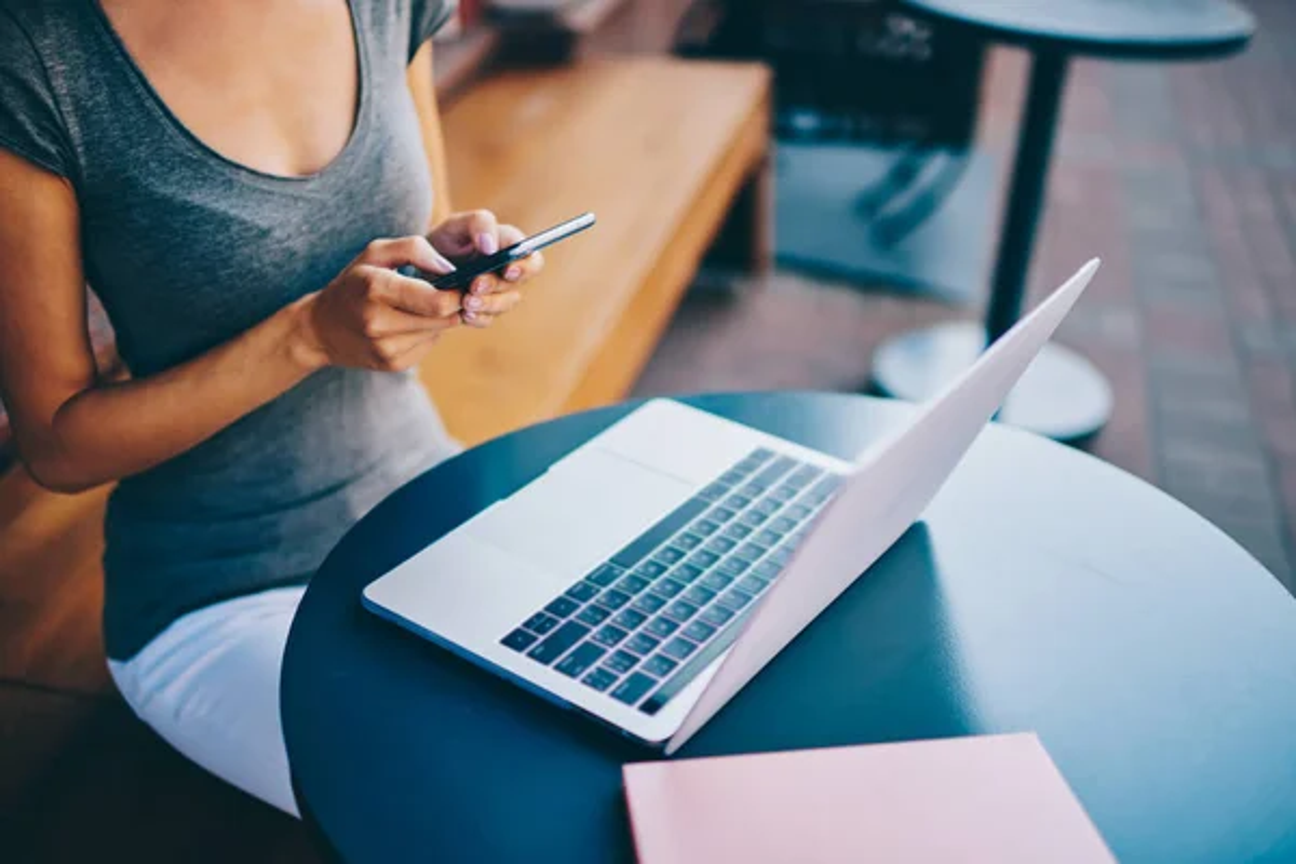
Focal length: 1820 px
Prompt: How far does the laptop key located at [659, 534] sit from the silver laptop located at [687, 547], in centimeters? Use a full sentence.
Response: The actual distance between the silver laptop located at [687, 547] and the laptop key located at [659, 534] is close to 2.3 centimeters.

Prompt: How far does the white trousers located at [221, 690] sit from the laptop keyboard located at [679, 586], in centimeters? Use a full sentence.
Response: The actual distance between the laptop keyboard located at [679, 586] and the white trousers located at [221, 690] is close to 33.4 centimeters.

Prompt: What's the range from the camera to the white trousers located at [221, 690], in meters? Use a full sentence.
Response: Measured from the camera, the white trousers located at [221, 690] is 1.210 meters away.

